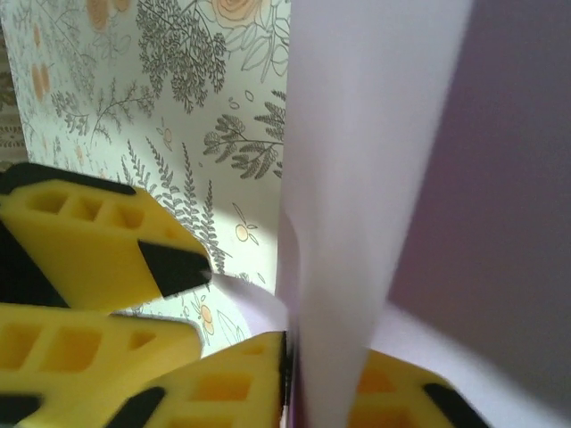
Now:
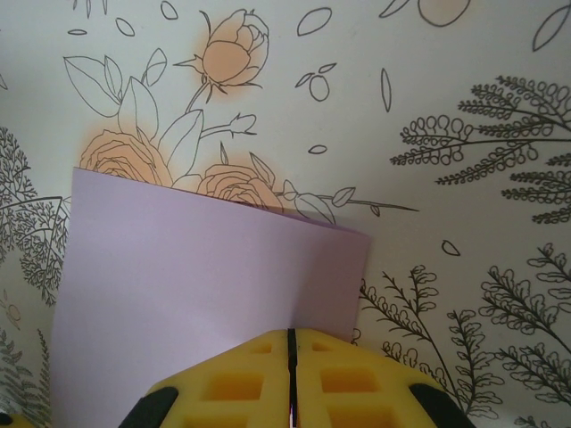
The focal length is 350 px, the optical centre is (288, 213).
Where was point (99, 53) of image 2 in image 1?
out of view
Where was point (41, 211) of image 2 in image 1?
[183, 24]
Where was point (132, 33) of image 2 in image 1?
out of view
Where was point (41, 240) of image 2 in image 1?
[183, 51]
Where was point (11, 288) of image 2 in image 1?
[165, 113]
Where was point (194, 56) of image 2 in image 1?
out of view
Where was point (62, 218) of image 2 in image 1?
[197, 19]
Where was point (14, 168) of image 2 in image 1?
out of view
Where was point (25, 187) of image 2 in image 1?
[173, 9]
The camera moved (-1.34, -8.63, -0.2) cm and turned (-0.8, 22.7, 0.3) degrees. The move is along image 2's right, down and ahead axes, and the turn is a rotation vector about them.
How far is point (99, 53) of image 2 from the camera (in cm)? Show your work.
Match in image 1: out of view, so can't triangulate
Depth by eye ≈ 10.0 cm
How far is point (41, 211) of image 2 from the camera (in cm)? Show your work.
Match in image 1: (183, 24)
Lens distortion: small
Corrected for the turn = (183, 24) rotated by (0.8, -22.7, -0.3) degrees = (-3, -28)
Parallax in y = -28 - 211 = -239 px
Pixels from centre = -28 - 213 = -241 px
Depth = (focal length · move down - pixels from centre · move ahead) / parallax = (350 · (-8.63) - (-241) · (-0.2)) / (-239) = (-3020.5 - 48.2) / (-239) = -3068.7 / (-239) = 12.8 cm
